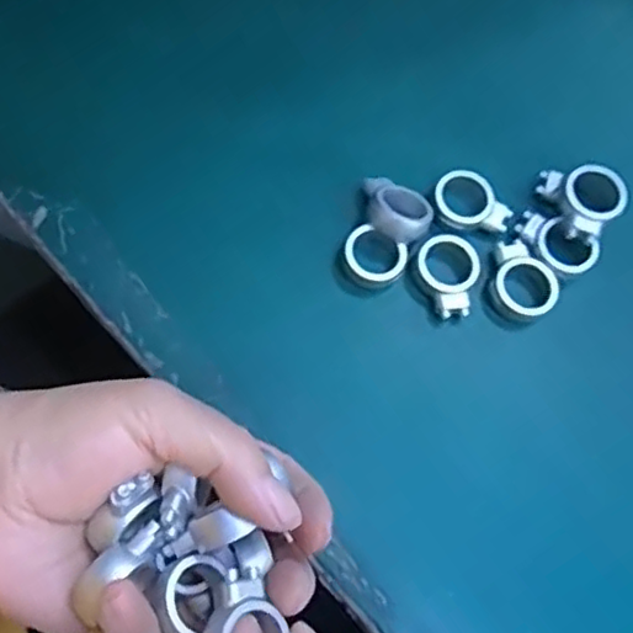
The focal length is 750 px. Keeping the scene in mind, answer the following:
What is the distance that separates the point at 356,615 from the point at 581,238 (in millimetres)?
174

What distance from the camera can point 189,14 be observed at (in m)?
0.36

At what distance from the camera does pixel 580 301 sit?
39.0cm

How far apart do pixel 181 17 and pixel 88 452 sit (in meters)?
0.24

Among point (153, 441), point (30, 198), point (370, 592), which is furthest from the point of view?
point (30, 198)

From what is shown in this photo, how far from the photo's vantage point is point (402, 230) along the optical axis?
314mm

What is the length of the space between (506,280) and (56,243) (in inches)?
7.44

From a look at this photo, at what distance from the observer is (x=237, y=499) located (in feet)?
0.72

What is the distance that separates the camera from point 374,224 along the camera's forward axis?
314 millimetres

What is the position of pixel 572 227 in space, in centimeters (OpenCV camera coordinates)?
(10.5, -3.7, 31.8)

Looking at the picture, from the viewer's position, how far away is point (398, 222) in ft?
1.02

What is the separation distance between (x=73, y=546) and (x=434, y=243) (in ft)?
0.59

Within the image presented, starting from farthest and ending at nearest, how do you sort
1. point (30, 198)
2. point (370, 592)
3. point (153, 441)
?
point (30, 198) > point (370, 592) > point (153, 441)

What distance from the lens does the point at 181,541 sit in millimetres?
235

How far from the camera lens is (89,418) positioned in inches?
8.63

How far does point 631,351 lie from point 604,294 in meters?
0.03

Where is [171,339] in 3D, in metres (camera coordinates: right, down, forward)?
(-0.058, 0.009, 0.298)

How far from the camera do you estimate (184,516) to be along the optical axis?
0.764ft

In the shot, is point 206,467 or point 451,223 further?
point 451,223

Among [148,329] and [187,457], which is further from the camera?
[148,329]

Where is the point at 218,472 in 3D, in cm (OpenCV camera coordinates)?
(-2.9, 4.5, 22.0)

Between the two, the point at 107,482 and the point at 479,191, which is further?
the point at 479,191
